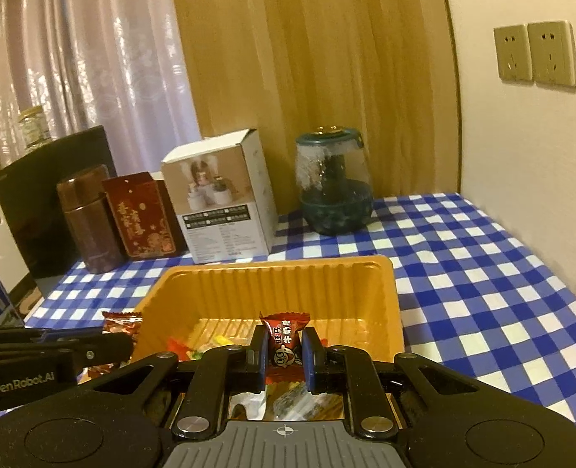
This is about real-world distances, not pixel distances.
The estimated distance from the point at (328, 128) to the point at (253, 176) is 6 inches.
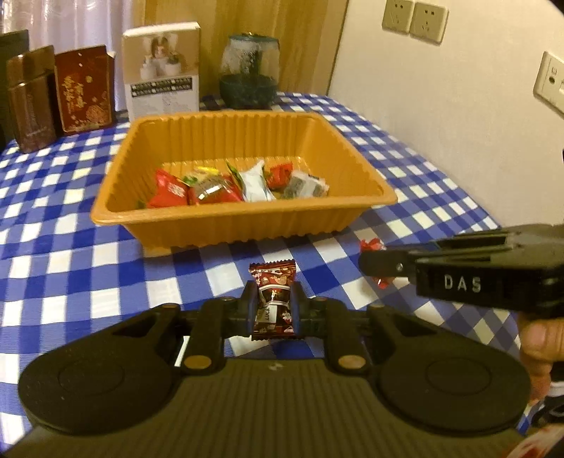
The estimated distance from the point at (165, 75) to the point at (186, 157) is 7 inches.
